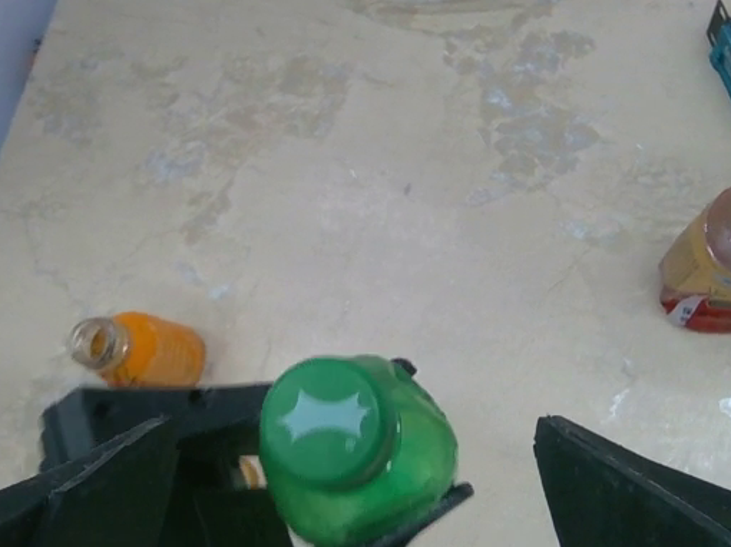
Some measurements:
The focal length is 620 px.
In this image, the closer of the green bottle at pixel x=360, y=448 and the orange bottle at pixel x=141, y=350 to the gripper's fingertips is the green bottle.
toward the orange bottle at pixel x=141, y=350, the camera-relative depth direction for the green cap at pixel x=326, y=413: farther
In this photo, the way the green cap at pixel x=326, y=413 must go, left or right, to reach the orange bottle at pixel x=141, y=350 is left.
